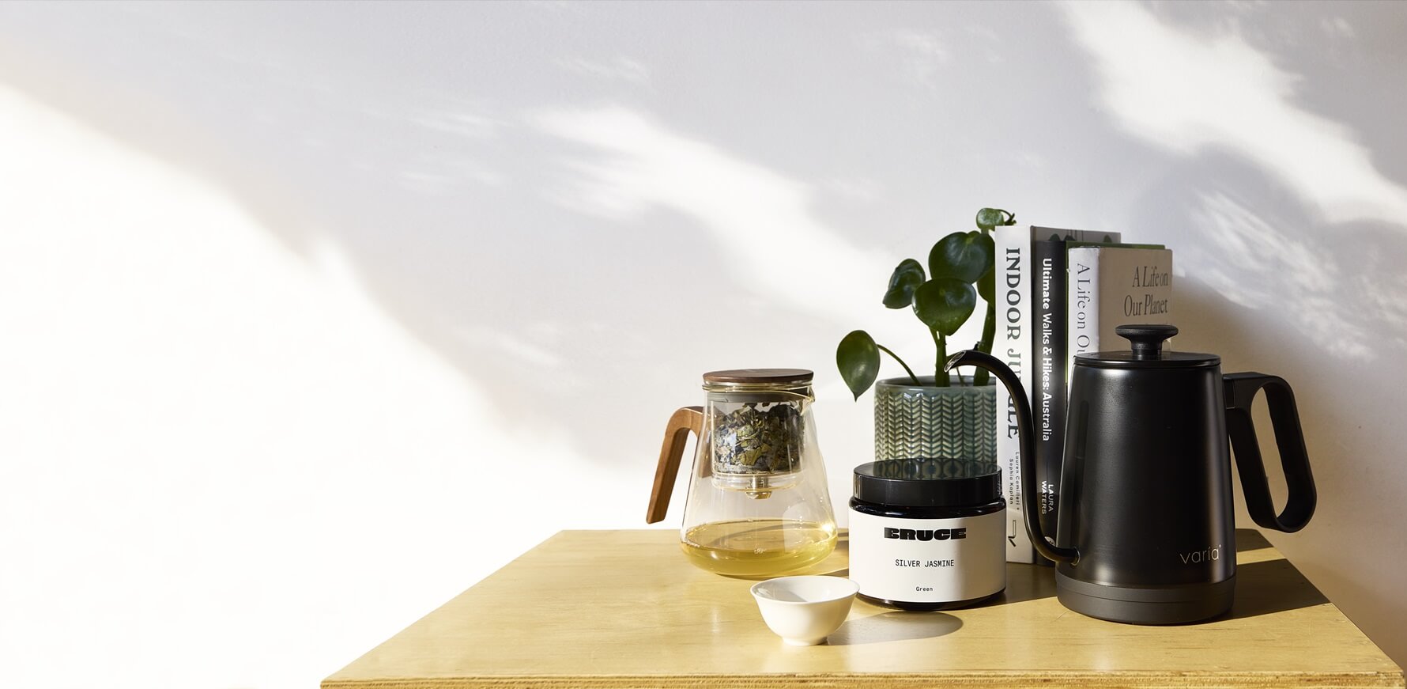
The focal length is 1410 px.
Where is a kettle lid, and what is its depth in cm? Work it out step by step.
Pixel: (1147, 351)
Opposite edges: (1075, 355), (1220, 357)
Span in the image = √((1220 - 1075)² + (357 - 355)²) = 145 px
Actual span ≈ 9.6 cm
Distance = focal length · actual span / span in the image = 1410 · 9.6 / 145 = 93.4 cm
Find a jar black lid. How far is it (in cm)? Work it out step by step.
Pixel: (929, 482)
Opposite edges: (856, 482), (1001, 482)
Span in the image = 1001 - 856 = 145 px
Actual span ≈ 10.2 cm
Distance = focal length · actual span / span in the image = 1410 · 10.2 / 145 = 99.2 cm
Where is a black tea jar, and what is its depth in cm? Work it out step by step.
Pixel: (927, 533)
Opposite edges: (850, 534), (1005, 530)
Span in the image = √((1005 - 850)² + (534 - 530)²) = 155 px
Actual span ≈ 10.8 cm
Distance = focal length · actual span / span in the image = 1410 · 10.8 / 155 = 98.2 cm
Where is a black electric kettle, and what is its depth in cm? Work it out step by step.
Pixel: (1157, 478)
Opposite edges: (1145, 622), (1168, 326)
Span in the image = √((1168 - 1145)² + (622 - 326)²) = 297 px
Actual span ≈ 19.7 cm
Distance = focal length · actual span / span in the image = 1410 · 19.7 / 297 = 93.5 cm
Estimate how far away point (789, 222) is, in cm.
127.0
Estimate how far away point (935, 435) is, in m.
1.09
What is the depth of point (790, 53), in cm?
126.1
